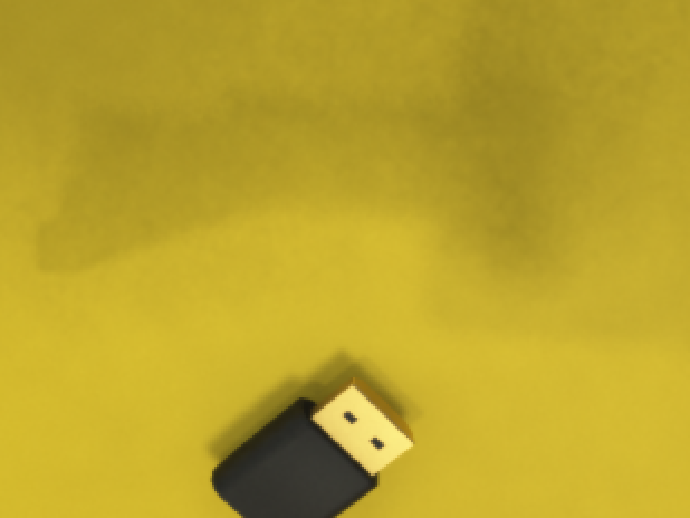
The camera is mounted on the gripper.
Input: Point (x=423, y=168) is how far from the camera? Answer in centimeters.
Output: Depth: 16.1 cm.
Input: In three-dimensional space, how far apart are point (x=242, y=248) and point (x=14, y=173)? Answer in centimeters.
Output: They're about 3.5 cm apart.
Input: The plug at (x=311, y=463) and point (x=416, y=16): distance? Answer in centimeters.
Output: Looks like 6.8 cm.
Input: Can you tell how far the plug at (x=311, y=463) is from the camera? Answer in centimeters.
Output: It's about 17.1 cm away.
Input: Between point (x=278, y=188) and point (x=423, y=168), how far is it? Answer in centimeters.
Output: I'd say 2.1 cm.
